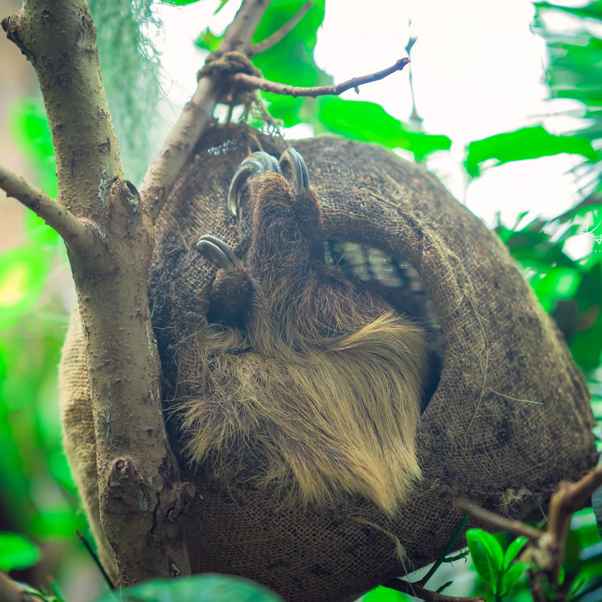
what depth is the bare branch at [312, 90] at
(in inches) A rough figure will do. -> 20 in
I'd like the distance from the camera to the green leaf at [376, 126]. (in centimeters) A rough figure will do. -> 78 cm
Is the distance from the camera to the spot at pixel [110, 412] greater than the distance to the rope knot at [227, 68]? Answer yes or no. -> no
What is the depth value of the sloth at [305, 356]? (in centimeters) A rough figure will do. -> 59 cm
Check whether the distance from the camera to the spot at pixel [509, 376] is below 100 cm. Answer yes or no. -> yes
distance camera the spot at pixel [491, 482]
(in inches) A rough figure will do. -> 22 in
